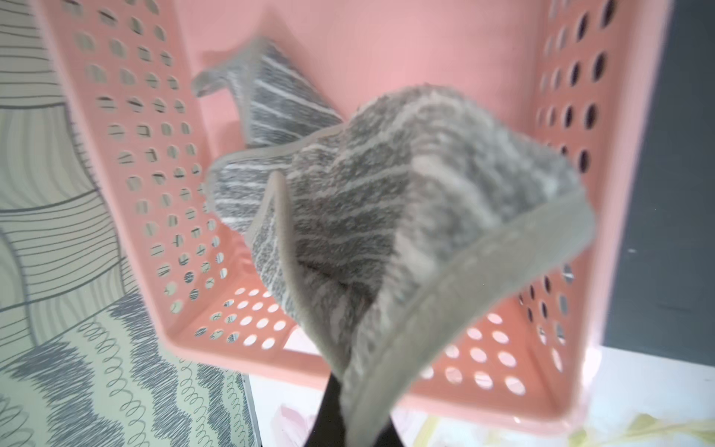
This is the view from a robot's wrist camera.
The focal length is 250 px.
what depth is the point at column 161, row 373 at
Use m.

0.263 m

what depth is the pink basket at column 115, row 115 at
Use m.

0.158 m

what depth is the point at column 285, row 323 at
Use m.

0.181 m

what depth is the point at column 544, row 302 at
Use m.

0.127 m

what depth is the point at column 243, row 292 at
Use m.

0.220 m

